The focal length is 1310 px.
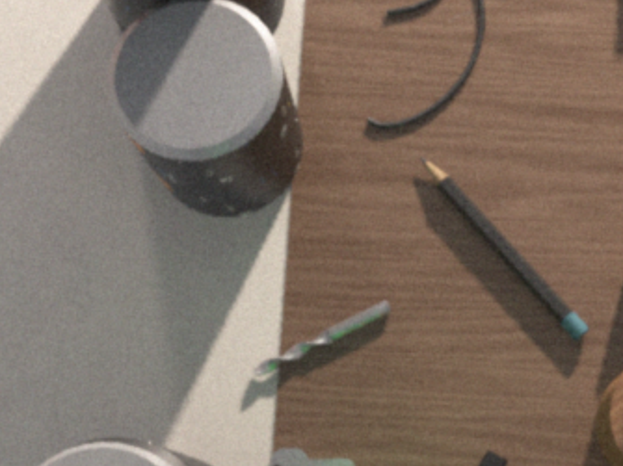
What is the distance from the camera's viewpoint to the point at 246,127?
550 millimetres

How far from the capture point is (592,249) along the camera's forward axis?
63.7 centimetres

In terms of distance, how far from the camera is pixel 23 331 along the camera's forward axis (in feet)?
2.14

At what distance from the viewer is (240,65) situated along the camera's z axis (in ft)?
1.82

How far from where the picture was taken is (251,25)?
0.56 meters

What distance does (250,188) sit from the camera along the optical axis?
2.005 feet
